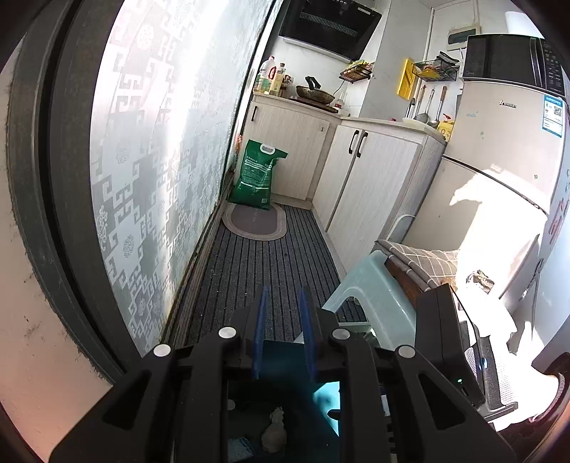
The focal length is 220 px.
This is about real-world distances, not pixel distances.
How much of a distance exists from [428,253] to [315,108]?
1228 millimetres

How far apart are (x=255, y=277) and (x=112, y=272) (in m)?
0.69

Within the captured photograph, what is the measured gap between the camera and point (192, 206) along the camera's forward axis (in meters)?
0.54

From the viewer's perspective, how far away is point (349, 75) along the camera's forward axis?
129.7 centimetres

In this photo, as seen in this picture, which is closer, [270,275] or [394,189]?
[394,189]

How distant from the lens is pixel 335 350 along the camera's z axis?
0.07 meters

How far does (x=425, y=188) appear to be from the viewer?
605 millimetres

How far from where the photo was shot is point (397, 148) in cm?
67.3

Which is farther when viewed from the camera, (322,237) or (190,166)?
(322,237)

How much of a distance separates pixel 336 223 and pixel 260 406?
91.0 cm

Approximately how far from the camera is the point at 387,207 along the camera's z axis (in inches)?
27.72

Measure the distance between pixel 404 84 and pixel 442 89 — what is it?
31.4 cm

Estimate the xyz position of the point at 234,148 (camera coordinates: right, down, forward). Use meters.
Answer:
(-0.346, -0.631, 1.466)

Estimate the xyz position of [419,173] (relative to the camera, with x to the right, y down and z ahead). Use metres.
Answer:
(0.447, -0.204, 0.597)

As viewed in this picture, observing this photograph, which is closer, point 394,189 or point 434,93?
point 394,189

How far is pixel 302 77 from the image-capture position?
146.0cm

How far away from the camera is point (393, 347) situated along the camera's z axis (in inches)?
9.34

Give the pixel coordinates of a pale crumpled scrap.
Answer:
[274,429]
